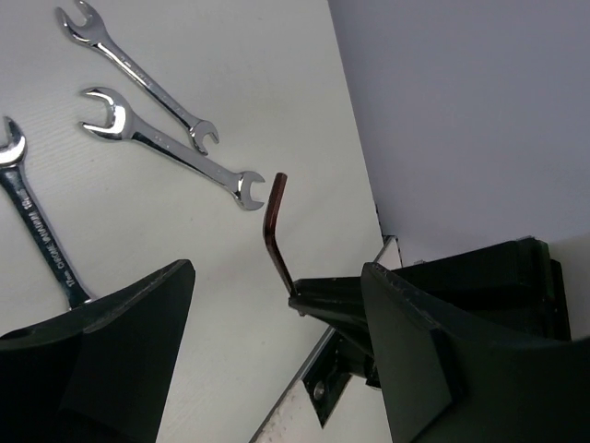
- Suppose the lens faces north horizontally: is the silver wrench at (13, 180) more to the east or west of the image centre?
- West.
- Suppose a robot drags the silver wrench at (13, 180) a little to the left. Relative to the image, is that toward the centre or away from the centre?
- Away from the centre.
